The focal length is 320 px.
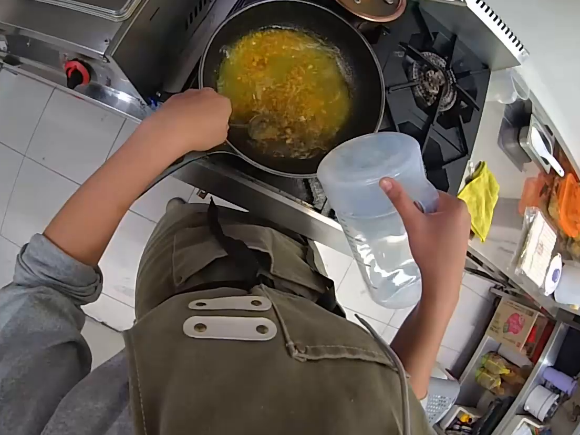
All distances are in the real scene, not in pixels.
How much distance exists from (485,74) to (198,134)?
2.508 ft

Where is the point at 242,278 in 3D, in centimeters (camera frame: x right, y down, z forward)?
(-5.6, 7.3, 37.9)

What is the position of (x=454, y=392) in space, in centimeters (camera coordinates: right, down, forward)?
(89.5, 90.6, 135.6)

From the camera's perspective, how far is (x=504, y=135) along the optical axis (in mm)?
837

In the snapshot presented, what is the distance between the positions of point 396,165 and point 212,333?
24.4 centimetres

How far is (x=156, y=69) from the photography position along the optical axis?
18.57 inches

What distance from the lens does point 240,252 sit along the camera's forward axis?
38.6cm

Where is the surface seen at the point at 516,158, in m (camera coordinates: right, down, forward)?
(0.752, -0.197, 0.860)

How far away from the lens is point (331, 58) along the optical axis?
0.511 m

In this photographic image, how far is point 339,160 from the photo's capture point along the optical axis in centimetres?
39.4

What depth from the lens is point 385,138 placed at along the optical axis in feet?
1.207

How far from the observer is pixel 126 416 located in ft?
0.468

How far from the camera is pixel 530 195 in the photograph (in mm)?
1009

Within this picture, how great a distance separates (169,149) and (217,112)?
6.6 centimetres

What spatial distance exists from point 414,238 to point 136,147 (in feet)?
0.919

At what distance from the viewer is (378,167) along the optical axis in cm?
32.5

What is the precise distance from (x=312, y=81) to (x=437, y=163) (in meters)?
0.337
